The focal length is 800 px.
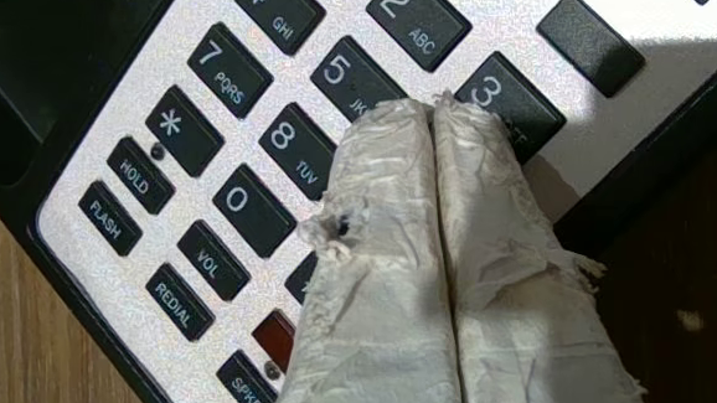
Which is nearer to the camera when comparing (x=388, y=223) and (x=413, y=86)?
(x=388, y=223)

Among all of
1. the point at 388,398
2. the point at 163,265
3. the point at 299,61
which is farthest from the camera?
the point at 163,265

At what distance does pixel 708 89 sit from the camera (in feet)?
0.345

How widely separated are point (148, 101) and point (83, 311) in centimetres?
4.9

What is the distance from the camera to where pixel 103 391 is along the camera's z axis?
206mm

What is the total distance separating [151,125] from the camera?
146mm

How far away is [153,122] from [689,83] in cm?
9.1

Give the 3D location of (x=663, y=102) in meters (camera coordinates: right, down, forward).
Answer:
(0.042, -0.014, 0.108)

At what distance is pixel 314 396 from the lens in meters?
0.077

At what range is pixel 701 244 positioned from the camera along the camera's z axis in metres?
0.151

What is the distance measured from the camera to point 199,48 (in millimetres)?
138

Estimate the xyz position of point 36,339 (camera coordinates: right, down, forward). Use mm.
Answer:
(-86, 37, 214)

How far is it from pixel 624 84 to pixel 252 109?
0.062 m

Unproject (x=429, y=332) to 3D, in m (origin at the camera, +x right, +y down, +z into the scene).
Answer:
(0.007, 0.013, 0.081)

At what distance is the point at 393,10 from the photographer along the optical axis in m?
0.121

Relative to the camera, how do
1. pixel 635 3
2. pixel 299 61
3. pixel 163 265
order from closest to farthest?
1. pixel 635 3
2. pixel 299 61
3. pixel 163 265

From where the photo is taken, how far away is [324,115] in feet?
0.431

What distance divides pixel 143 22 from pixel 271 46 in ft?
0.090

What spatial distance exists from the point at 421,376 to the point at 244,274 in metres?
0.073

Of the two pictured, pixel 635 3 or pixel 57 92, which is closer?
pixel 635 3

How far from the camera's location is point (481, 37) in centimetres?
11.7

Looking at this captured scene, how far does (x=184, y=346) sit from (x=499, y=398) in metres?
0.094
